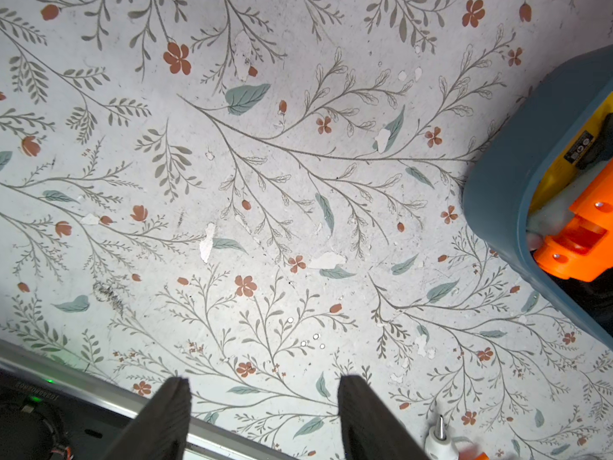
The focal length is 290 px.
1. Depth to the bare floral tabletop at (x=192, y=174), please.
About 8 inches.
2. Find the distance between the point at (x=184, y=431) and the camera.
About 3 inches.
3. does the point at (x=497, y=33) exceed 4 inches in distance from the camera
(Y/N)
Y.
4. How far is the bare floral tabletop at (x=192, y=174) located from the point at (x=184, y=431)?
About 6 inches.
